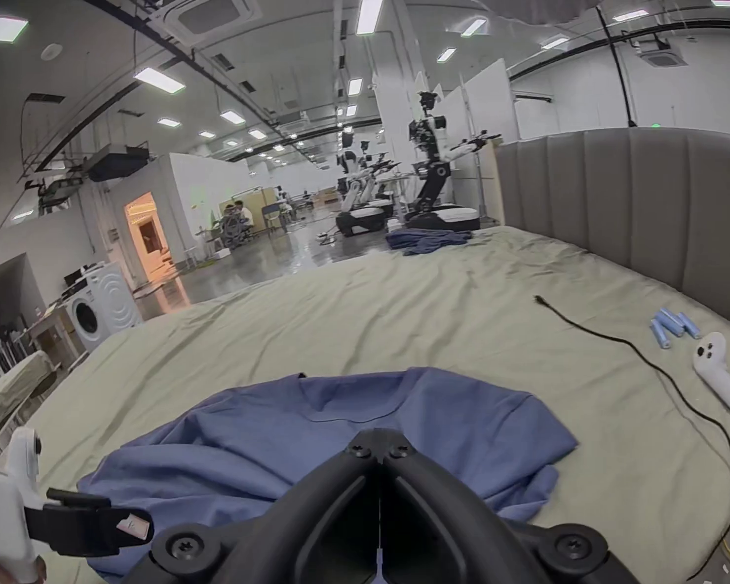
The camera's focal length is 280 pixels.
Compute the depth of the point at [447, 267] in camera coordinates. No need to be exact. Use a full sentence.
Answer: Judging by eye, the point at [447, 267] is 738 millimetres from the camera.
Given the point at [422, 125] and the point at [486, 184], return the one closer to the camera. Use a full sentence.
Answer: Weighing the point at [422, 125] against the point at [486, 184] for camera distance, the nearer is the point at [422, 125].
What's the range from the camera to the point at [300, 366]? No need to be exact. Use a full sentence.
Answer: From the lens, the point at [300, 366] is about 452 millimetres away.
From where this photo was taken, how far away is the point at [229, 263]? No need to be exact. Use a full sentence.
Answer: Along the camera's viewing axis, the point at [229, 263] is 5128 millimetres out.
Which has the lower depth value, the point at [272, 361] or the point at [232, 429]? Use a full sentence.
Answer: Between the point at [272, 361] and the point at [232, 429], the one more in the foreground is the point at [232, 429].
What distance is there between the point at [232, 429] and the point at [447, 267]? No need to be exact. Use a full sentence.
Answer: The estimated distance from the point at [447, 267] to the point at [232, 429] is 635 millimetres.
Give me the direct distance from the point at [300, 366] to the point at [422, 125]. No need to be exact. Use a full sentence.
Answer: The distance of the point at [300, 366] from the point at [422, 125] is about 2534 millimetres.
